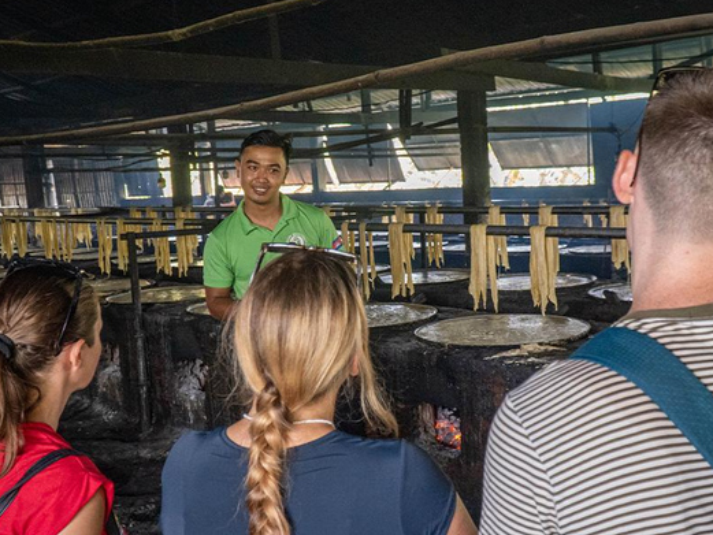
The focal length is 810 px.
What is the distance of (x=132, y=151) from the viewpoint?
21971 millimetres

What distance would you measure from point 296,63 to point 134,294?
2486 mm

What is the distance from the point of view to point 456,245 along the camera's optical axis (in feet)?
40.4

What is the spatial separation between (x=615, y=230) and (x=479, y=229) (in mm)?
1129

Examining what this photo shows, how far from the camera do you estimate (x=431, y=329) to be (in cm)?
453

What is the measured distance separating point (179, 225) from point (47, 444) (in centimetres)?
725

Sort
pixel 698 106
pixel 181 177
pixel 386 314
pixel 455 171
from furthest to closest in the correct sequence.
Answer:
pixel 455 171, pixel 181 177, pixel 386 314, pixel 698 106

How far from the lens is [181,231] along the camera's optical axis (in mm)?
5865

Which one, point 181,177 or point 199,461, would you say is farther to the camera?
point 181,177

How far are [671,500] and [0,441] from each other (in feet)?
4.26

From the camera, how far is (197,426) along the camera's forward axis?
6.04 meters

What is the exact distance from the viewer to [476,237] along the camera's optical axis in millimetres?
4886

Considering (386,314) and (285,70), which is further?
(285,70)

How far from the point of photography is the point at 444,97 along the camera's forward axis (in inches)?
582

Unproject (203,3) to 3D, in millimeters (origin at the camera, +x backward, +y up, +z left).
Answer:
(-8555, 2723, 1572)

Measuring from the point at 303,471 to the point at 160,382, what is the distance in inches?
196

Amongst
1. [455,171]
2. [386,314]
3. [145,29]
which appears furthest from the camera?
[455,171]

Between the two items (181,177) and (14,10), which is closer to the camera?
(14,10)

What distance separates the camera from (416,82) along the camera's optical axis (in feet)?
24.0

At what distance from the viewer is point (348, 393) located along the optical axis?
11.8ft

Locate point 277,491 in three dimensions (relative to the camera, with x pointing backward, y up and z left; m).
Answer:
(-1.33, -0.37, 0.13)

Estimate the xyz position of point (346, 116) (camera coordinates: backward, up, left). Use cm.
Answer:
(-1147, 212, 13)

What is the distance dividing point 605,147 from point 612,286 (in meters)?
8.12
